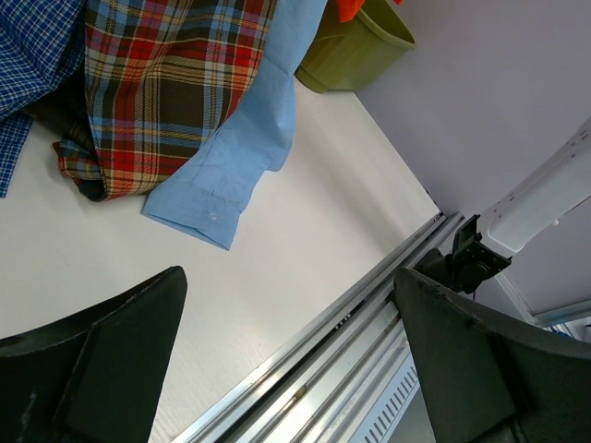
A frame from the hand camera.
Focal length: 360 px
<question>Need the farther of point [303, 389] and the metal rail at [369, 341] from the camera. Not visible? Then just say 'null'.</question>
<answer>the metal rail at [369, 341]</answer>
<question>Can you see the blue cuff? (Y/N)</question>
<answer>Y</answer>
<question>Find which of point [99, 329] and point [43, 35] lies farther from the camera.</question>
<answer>point [43, 35]</answer>
